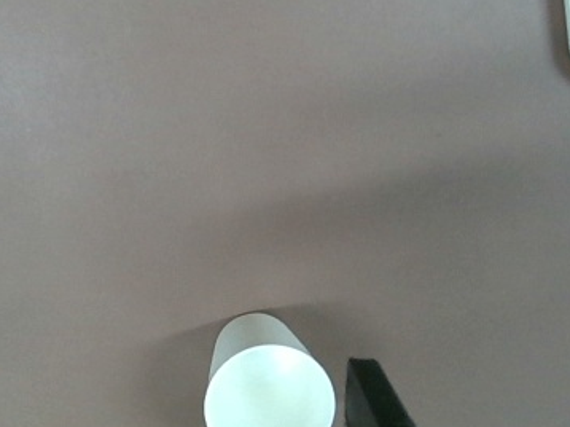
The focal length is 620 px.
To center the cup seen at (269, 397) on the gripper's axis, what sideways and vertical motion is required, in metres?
You'd move 0.048 m to the right and 0.091 m down.
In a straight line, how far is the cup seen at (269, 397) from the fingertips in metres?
I estimate 0.208 m.
